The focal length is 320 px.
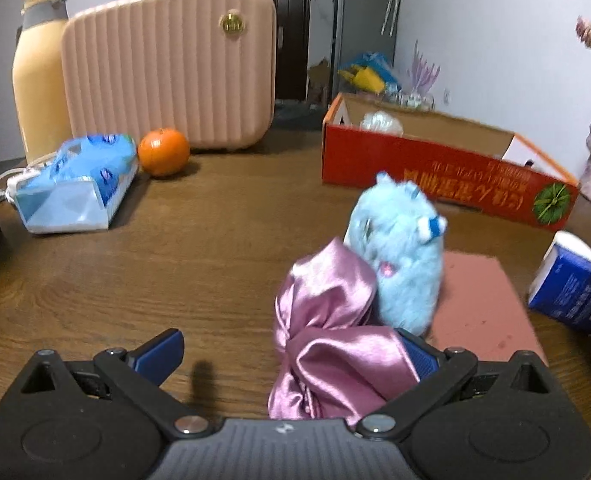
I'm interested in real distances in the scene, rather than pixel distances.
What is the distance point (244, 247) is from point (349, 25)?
9.587 ft

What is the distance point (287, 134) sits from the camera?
506 millimetres

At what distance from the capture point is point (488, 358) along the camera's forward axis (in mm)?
134

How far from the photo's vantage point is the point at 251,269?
23.3 cm

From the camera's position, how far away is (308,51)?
13.253ft

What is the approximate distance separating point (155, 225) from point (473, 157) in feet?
1.070

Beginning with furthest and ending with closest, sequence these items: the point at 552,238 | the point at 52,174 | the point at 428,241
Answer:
the point at 552,238 → the point at 52,174 → the point at 428,241

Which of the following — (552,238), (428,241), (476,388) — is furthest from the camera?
(552,238)

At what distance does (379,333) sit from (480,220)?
0.277 meters

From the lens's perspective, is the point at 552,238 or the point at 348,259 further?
the point at 552,238

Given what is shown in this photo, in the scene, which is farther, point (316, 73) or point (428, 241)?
point (316, 73)

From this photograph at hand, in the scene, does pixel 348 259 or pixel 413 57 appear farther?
pixel 413 57

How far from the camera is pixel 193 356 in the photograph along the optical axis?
0.167m

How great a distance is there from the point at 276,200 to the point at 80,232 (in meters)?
0.201

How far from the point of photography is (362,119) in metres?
0.514

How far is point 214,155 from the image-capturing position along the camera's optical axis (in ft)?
1.383

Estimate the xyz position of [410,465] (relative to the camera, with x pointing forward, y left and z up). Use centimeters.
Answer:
(4.6, -2.2, -4.1)

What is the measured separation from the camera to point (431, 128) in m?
0.494

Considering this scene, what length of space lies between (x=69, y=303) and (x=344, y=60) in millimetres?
2984

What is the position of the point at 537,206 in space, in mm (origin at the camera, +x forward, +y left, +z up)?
(303, -291, 44)

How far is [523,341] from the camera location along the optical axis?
14.0cm

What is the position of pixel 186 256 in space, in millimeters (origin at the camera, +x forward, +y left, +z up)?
(240, 85, -12)

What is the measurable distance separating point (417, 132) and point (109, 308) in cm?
51.8
